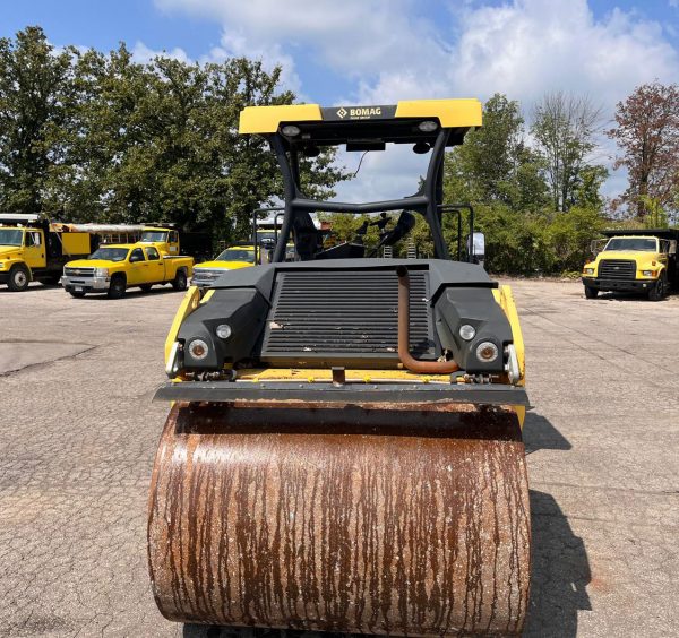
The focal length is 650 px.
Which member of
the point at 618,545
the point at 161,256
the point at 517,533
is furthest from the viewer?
the point at 161,256

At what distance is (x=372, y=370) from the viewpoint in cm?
312

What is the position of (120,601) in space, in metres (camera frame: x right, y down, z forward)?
(-1.06, 1.36, 3.13)

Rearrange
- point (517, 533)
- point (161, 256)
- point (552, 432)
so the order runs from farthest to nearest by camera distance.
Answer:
point (161, 256)
point (552, 432)
point (517, 533)

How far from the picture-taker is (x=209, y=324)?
2.90m

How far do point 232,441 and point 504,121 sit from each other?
170 feet

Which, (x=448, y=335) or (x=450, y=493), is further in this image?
(x=448, y=335)

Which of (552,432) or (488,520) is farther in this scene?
(552,432)

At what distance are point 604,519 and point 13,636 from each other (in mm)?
3312

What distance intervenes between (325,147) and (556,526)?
3192mm

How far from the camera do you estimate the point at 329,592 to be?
242 centimetres

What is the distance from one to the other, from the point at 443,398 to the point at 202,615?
50.2 inches

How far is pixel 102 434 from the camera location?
573cm

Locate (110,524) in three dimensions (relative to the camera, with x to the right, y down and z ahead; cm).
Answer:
(-140, 125, 395)

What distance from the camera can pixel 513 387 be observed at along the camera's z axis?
7.90 ft

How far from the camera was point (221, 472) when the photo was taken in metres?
2.48

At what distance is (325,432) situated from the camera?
8.32 ft

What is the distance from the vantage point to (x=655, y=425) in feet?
19.9

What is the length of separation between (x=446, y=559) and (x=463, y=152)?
166 ft

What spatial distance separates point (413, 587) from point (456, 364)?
0.91 meters

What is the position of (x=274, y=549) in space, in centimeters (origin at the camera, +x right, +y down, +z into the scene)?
(-24, 86, 242)

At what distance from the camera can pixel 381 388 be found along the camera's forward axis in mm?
2432

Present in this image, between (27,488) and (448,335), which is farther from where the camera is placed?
(27,488)
